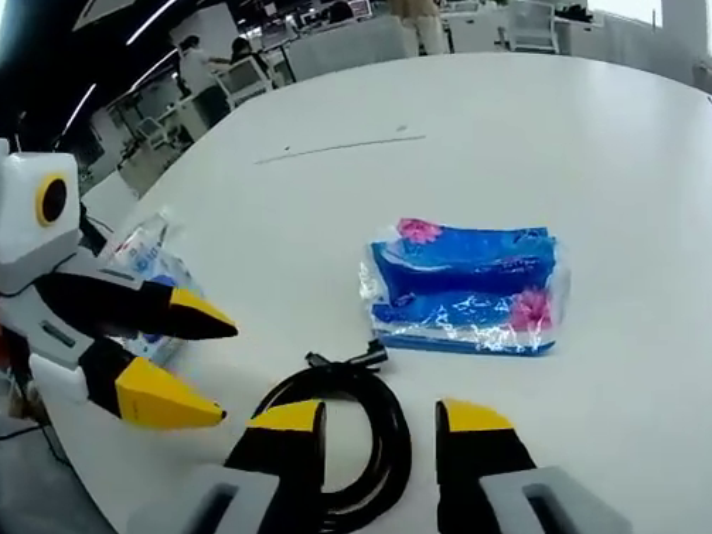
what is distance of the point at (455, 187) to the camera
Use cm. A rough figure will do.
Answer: 29 centimeters.
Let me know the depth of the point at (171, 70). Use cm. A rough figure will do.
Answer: 360 centimeters.
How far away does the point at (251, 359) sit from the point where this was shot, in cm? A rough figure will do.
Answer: 23 centimeters.
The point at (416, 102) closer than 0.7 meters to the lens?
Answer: Yes.
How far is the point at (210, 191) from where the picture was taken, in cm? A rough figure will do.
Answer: 47 centimeters.
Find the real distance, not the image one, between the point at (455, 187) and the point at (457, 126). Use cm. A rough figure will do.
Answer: 15 centimeters.
